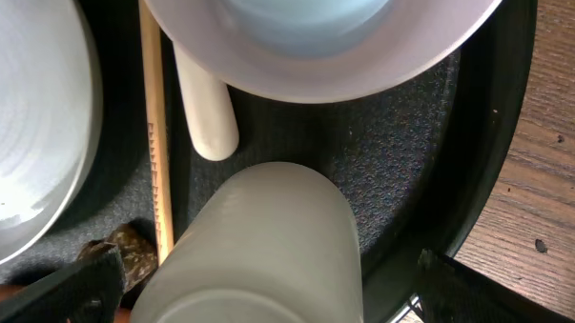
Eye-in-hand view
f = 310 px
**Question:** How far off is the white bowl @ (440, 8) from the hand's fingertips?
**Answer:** 4.0 inches.

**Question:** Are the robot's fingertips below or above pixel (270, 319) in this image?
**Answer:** Above.

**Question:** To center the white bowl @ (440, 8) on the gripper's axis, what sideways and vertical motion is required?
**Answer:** Right: 2.3 inches and up: 2.8 inches.

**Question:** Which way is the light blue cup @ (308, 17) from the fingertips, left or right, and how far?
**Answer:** Right: 0.7 inches.

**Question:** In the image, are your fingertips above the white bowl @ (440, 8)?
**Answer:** No.

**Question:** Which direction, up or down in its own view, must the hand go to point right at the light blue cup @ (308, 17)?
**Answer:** Up.

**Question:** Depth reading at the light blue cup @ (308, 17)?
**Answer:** 5.3 inches.

